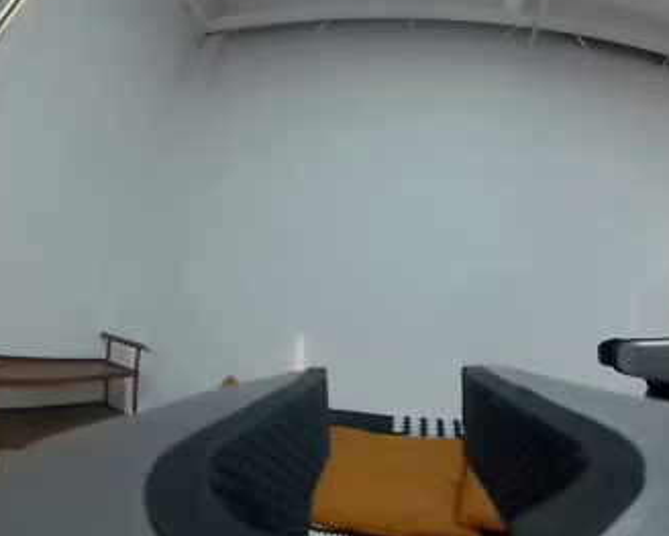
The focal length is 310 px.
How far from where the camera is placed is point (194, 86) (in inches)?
69.24

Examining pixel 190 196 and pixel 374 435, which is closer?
pixel 374 435

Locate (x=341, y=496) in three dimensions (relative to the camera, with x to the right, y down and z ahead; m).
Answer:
(-0.005, 0.745, 0.916)

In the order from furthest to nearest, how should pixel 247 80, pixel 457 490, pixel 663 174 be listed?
pixel 247 80 > pixel 663 174 > pixel 457 490

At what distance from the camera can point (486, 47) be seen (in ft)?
4.756

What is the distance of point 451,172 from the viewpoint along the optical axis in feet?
4.480

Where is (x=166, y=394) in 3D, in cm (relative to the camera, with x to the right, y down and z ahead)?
(-85.0, 64.0, 148.3)

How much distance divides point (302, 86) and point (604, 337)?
82.24 inches

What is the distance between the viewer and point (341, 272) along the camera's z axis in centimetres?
139.9

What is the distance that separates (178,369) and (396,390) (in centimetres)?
104.7

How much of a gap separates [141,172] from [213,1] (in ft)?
4.171

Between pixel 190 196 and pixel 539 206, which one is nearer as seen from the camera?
pixel 539 206

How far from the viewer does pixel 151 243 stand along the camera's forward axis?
1658mm

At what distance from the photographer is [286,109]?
1645 mm

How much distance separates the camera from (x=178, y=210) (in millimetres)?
1661

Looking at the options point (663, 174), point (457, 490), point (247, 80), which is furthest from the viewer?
point (247, 80)

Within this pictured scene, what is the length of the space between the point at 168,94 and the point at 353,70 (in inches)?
46.30

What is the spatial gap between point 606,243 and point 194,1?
2.786 meters

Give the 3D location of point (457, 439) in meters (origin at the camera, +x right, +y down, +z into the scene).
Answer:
(0.436, 0.666, 1.050)

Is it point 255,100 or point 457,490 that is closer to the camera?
point 457,490

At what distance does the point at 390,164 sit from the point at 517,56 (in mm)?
1140

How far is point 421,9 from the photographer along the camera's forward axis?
138.3 centimetres

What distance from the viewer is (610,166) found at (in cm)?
116.1
